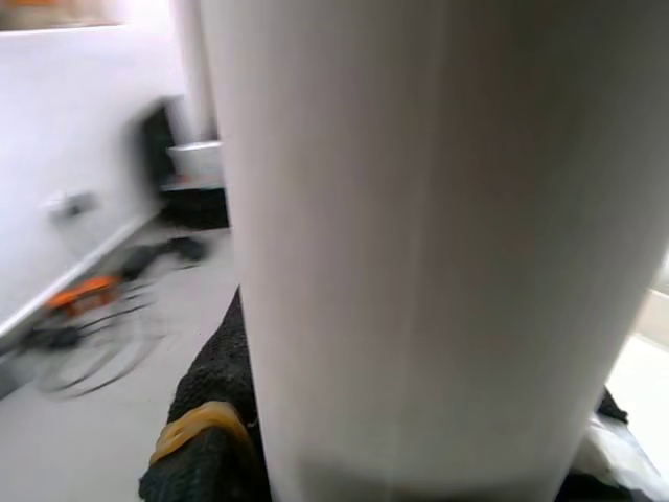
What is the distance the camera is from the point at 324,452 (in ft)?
0.199

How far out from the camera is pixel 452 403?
52 millimetres

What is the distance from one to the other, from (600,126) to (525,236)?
1.2cm

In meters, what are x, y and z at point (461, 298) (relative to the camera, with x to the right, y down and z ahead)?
(0.013, 0.006, 0.045)

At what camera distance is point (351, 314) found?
0.161 ft

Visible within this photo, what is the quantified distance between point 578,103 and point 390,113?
0.057 feet

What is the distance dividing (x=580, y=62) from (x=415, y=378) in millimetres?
37

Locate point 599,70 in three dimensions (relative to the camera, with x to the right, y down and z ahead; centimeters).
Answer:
(2.3, -1.6, 3.7)

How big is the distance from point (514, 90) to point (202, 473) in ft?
0.233

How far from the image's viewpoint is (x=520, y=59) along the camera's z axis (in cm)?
3.7

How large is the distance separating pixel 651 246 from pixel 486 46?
38mm

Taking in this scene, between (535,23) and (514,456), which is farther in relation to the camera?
(514,456)

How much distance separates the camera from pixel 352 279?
0.047 meters

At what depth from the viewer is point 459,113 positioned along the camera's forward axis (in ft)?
0.127

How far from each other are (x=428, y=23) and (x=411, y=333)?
31 mm

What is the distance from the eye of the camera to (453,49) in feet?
0.122

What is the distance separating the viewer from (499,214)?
41mm

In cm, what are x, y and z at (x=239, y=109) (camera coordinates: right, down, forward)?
(-1.1, -1.5, 4.7)

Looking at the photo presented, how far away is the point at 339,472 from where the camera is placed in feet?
0.202
